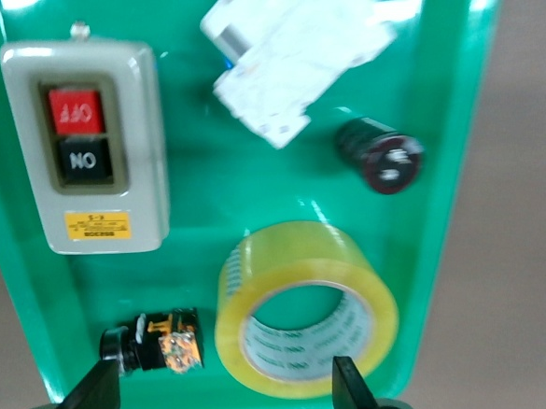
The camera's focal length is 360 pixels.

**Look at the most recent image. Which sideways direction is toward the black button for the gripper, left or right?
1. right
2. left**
1

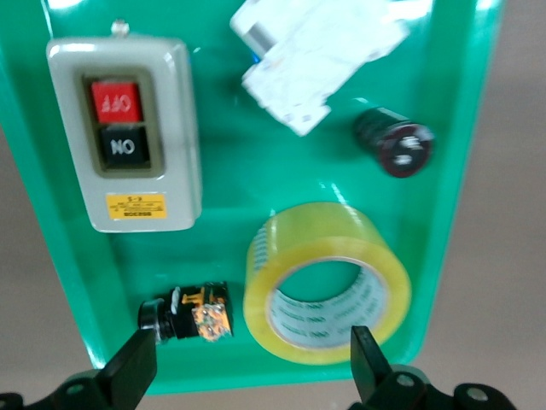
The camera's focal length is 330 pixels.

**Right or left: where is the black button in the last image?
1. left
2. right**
2

